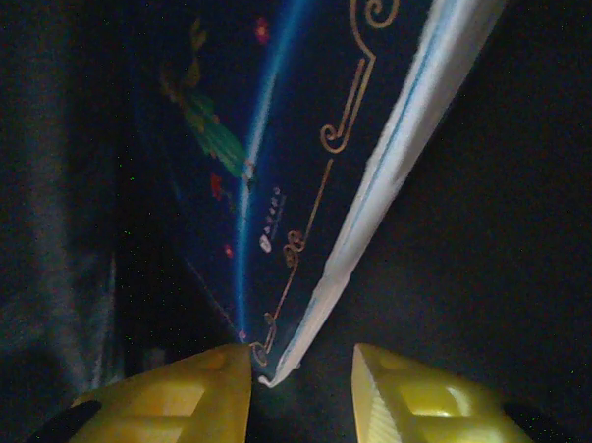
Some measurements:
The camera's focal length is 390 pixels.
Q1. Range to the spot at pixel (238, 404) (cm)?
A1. The depth is 7.7 cm.

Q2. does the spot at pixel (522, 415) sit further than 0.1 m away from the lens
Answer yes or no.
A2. No.

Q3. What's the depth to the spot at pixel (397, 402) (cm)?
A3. Depth: 6.4 cm.

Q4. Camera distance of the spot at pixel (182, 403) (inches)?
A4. Depth: 2.9 in.

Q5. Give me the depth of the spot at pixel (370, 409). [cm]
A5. Estimated at 7.3 cm.

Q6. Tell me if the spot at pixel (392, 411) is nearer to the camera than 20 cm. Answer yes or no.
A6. Yes.

